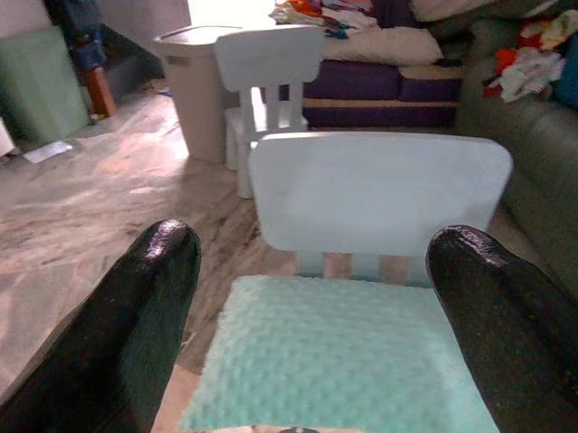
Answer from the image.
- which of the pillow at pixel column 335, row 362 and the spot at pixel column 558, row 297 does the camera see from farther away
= pillow at pixel column 335, row 362
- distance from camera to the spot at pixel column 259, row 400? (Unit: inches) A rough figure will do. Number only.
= 17
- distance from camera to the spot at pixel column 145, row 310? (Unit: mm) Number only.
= 71
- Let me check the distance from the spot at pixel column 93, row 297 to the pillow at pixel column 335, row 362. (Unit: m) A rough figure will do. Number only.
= 0.42
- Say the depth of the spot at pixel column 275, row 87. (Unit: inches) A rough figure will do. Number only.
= 52
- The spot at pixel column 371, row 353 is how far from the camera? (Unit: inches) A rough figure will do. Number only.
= 18
